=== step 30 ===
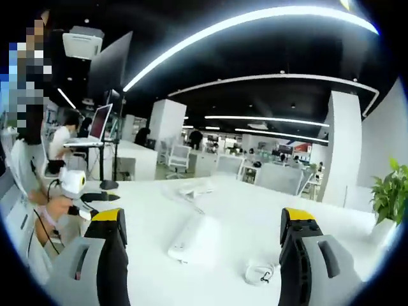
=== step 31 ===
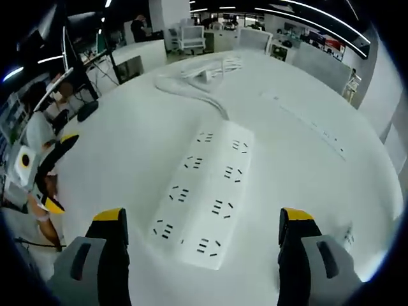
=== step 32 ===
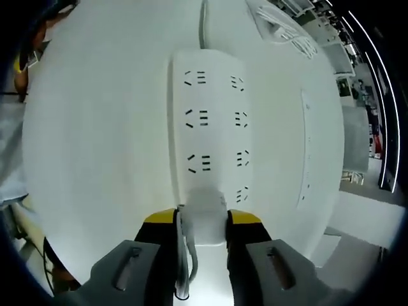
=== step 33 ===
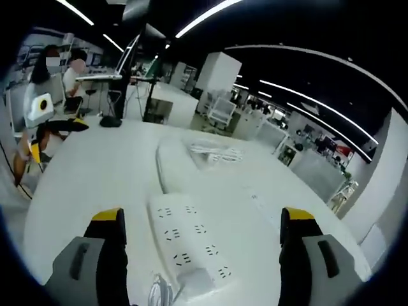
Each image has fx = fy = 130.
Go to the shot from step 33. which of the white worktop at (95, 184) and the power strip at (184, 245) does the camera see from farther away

That would be the white worktop.

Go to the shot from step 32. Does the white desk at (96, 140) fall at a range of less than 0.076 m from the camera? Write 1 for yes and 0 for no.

0

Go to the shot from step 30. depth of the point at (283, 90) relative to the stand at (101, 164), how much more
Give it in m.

The point at (283, 90) sits 1.66 m further back.

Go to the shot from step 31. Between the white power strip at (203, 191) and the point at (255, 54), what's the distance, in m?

My estimate is 0.84 m.

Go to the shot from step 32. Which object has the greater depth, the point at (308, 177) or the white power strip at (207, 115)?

I'd go with the point at (308, 177).

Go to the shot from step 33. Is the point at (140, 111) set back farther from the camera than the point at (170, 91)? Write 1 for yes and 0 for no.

0

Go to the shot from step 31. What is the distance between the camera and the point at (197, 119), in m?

It's 0.26 m away.

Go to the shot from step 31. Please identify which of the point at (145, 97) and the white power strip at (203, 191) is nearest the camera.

The white power strip at (203, 191) is nearer.

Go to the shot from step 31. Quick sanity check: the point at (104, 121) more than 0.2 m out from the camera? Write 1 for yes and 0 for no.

1

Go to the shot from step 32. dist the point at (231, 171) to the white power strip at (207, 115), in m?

They're about 0.06 m apart.

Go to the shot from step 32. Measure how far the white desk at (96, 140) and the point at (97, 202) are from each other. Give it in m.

About 0.08 m, straight-line.

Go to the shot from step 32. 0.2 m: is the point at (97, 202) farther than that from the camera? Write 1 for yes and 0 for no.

0

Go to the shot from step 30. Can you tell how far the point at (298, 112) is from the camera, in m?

Maybe 3.01 m.

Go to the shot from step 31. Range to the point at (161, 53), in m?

Looks like 1.52 m.

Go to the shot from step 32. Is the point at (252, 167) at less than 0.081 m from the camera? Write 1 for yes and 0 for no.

0

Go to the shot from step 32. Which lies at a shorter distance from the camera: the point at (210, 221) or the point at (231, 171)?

Should be the point at (210, 221).

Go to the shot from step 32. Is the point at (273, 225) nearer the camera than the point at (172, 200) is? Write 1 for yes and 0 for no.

0

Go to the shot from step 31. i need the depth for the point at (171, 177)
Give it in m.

Roughly 0.20 m from the viewpoint.

